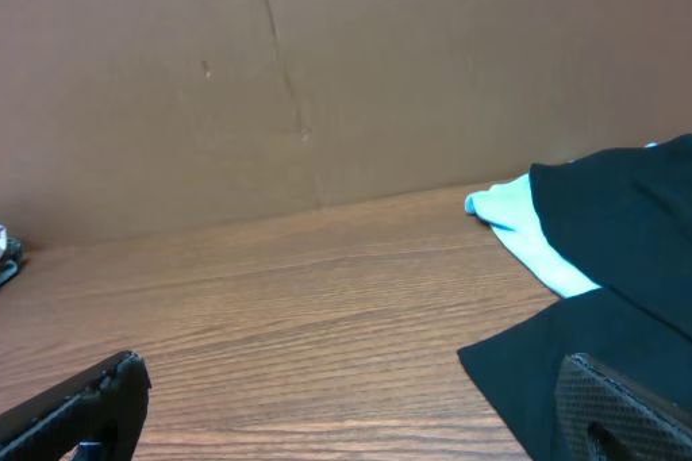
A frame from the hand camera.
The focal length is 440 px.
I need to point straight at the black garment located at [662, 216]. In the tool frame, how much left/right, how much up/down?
right 277 mm and down 91 mm

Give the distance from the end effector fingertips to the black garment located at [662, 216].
407 mm

